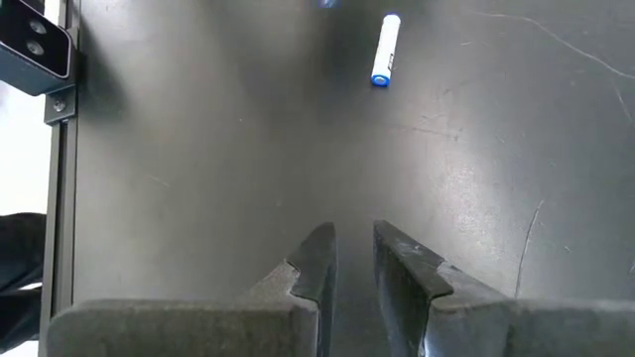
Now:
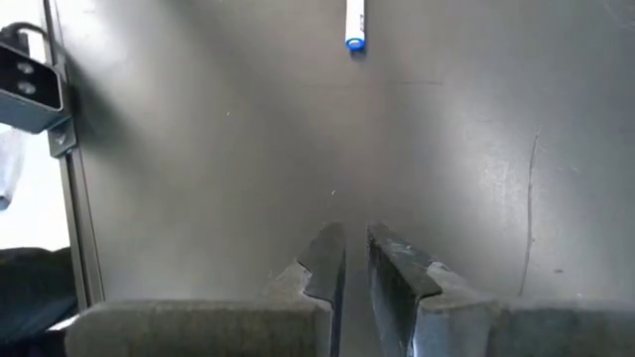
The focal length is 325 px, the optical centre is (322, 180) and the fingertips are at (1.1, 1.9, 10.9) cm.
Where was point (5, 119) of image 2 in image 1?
[4, 77]
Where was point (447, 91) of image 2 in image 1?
[459, 145]
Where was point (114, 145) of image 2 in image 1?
[113, 122]
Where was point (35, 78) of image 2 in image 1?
[45, 40]
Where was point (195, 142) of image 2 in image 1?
[198, 139]
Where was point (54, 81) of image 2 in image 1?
[64, 46]
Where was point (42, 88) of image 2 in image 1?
[50, 52]
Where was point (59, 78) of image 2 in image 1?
[70, 43]
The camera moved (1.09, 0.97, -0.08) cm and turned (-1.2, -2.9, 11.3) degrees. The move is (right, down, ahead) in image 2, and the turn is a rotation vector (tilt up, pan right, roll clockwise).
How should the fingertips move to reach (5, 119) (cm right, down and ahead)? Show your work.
In image 1: (4, 77)
Lens distortion: small, but there's too little parallax to triangulate reliably
Depth by eye ≈ 21.3 cm
Right of the camera ≈ -21.1 cm
Down from the camera ≈ -4.0 cm
Offset = (right, down, depth) - fingertips = (-21.1, -4.0, 21.3) - (1.1, 1.9, 10.9) = (-22.2, -5.9, 10.4) cm
Is that point where the fingertips would close? no
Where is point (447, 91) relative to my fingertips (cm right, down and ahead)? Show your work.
In image 1: (459, 145)
Lens distortion: small
With the camera's turn undone = (459, 145) rotated by (1.2, 2.9, -11.3) degrees = (469, 109)
Shift in x = 469 - 447 = 22 px
Pixels from centre = 469 - 322 = 147 px
Depth = (focal length × move right - pixels from centre × move ahead) / shift = (325 × 1.09 - 147 × (-0.08)) / 22 = (354.25 - (-11.76)) / 22 = 366.01 / 22 = 16.6 cm
Right of the camera = (x - centre x) × depth / focal length = (447 - 322) × 16.6 / 325 = 6.4 cm
Down from the camera = (y - centre y) × depth / focal length = (91 - 180) × 16.6 / 325 = -4.5 cm
Offset = (right, down, depth) - fingertips = (6.4, -4.5, 16.6) - (1.1, 1.9, 10.9) = (5.3, -6.4, 5.7) cm
Is that point where the fingertips would close? no
